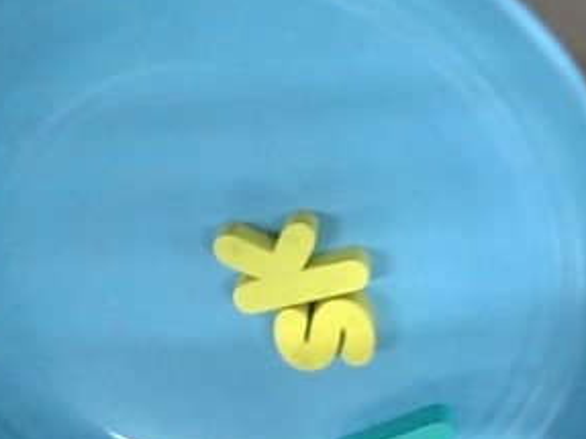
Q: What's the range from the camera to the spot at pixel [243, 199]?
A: 7.4 inches
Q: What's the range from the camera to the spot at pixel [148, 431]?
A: 8.6 inches
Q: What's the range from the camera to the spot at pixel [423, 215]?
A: 7.2 inches
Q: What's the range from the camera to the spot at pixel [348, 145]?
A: 7.0 inches
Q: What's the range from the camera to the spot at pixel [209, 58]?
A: 6.9 inches
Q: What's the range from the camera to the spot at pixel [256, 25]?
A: 6.6 inches
